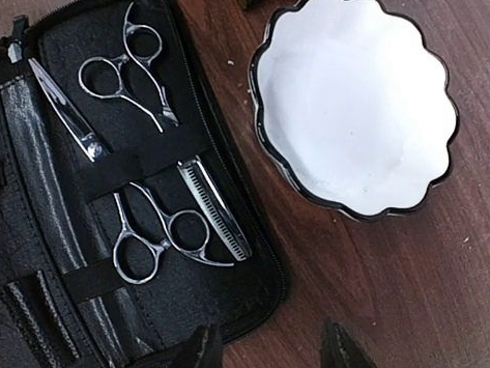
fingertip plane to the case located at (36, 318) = 30 millimeters
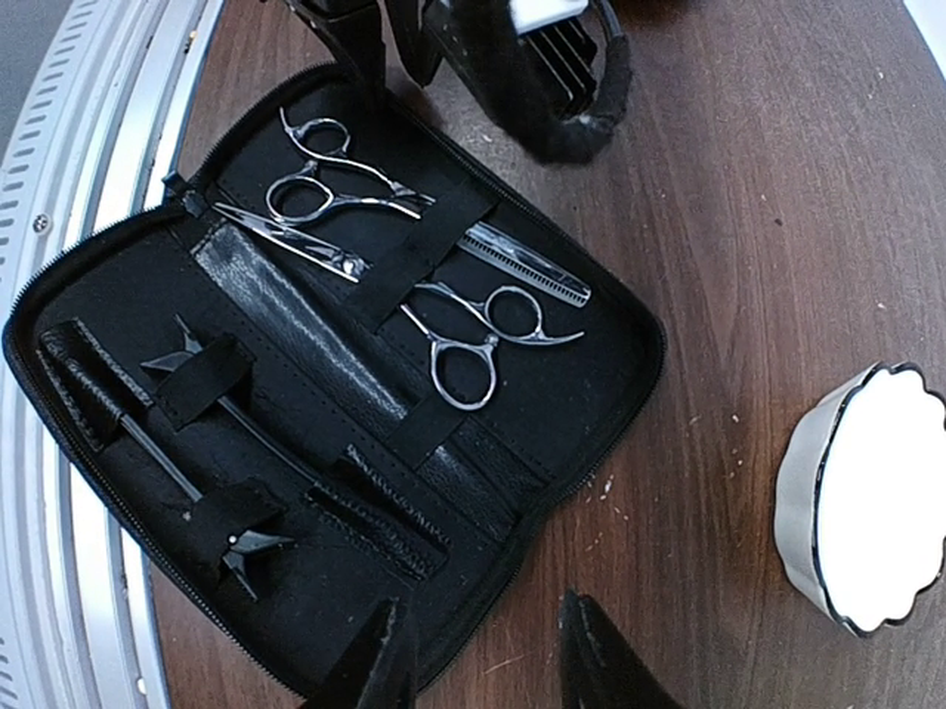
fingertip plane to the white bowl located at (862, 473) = 79 millimeters
